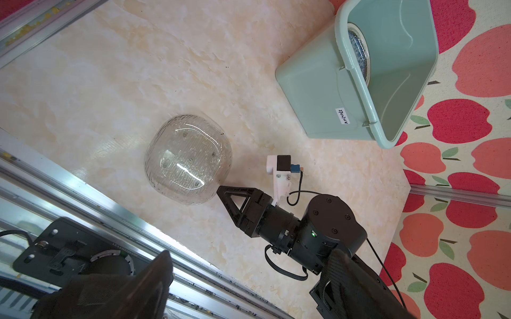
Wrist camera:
Looking at the wrist feed, should the fingers be moved up or down to point at the mint-green plastic bin at (312, 91)?
=> Up
After a 22 in push forward along its pointing axis, is the end effector still shy of the mint-green plastic bin at (312, 91)? Reply YES or NO.
=> NO
Should the end effector go left or right so it's aligned with the mint-green plastic bin at (312, 91)?
=> Right
